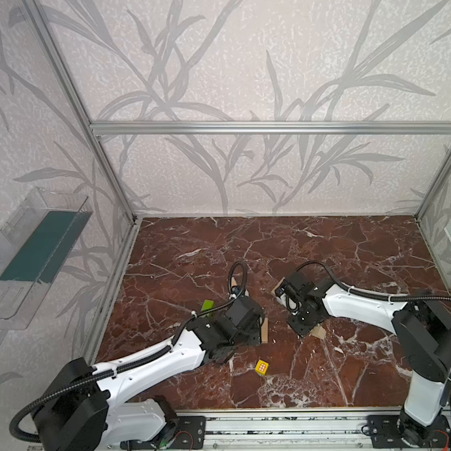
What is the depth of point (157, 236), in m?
1.177
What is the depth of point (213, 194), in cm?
121.0
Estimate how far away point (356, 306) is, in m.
0.596
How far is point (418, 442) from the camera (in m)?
0.665
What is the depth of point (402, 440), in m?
0.732
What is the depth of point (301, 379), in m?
0.838
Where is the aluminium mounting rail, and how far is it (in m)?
(219, 433), 0.764 m
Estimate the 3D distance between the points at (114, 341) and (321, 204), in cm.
88.8
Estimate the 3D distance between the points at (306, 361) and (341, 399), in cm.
12.9
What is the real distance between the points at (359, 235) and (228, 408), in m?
0.764
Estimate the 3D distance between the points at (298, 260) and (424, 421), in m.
0.602
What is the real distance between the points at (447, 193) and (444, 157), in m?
0.132
